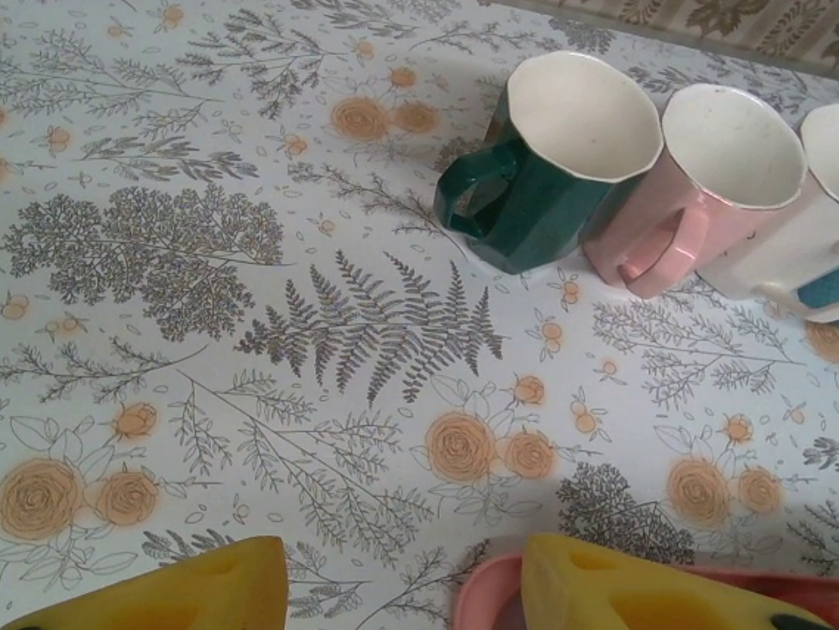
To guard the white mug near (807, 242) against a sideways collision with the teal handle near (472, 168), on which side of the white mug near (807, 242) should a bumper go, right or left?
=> left
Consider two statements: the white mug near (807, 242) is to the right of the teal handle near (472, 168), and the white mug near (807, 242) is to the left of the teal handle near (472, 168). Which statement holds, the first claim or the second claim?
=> the first claim
